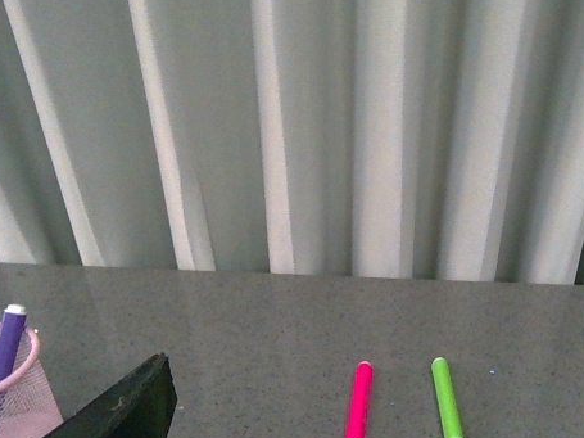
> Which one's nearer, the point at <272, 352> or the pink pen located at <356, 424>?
The pink pen located at <356, 424> is the nearer one.
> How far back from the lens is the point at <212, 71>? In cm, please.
59.2 cm from the camera.
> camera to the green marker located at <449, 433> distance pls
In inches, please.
Depth: 15.4 in.
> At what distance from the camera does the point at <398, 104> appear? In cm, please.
Looks like 54.1 cm.
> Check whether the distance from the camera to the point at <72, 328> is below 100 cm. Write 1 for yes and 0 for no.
1
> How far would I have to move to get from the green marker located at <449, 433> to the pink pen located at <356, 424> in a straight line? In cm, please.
About 7.6 cm apart.
